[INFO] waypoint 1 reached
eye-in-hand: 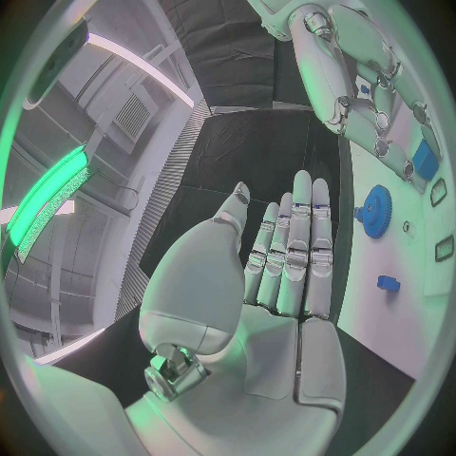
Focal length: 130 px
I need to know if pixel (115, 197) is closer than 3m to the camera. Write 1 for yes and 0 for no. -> 1
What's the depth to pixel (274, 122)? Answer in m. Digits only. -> 0.908
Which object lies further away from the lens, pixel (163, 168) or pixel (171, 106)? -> pixel (171, 106)
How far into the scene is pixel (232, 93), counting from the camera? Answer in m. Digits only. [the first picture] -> 1.023
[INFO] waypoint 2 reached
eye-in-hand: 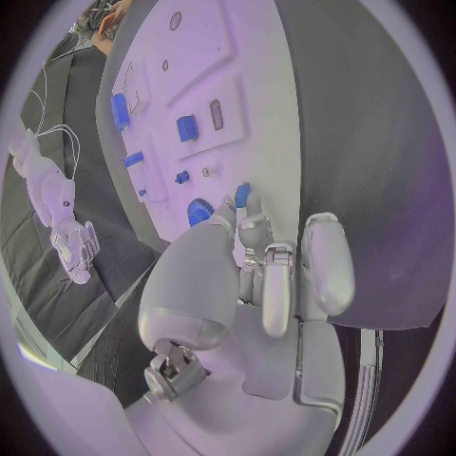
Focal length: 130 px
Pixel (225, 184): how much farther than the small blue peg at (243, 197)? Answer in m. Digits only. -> 0.029
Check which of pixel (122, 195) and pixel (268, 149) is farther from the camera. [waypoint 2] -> pixel (122, 195)
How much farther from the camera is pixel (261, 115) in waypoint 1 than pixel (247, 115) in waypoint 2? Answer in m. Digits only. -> 0.874
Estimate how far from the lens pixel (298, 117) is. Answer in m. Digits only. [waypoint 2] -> 0.086
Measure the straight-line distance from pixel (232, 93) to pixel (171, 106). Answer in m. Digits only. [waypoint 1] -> 1.732
